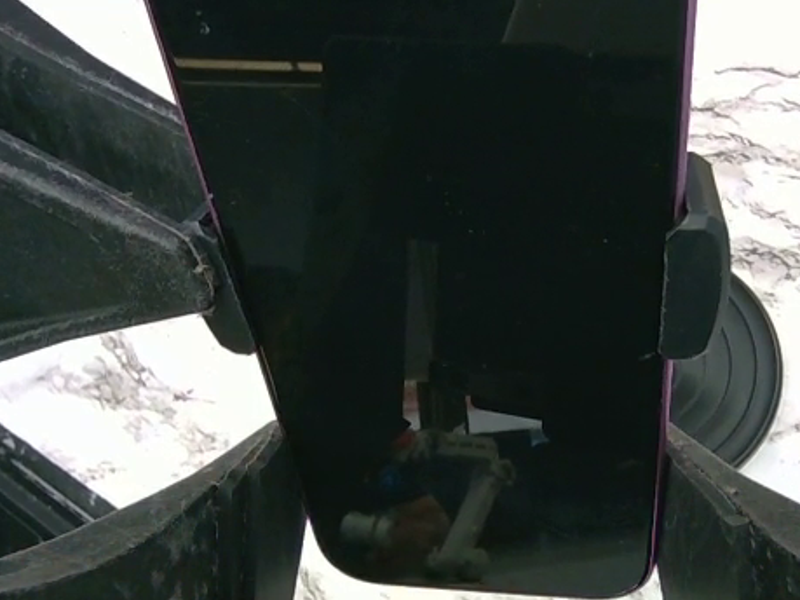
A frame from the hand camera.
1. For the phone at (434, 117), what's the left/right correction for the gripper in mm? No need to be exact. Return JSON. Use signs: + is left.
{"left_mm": 3}
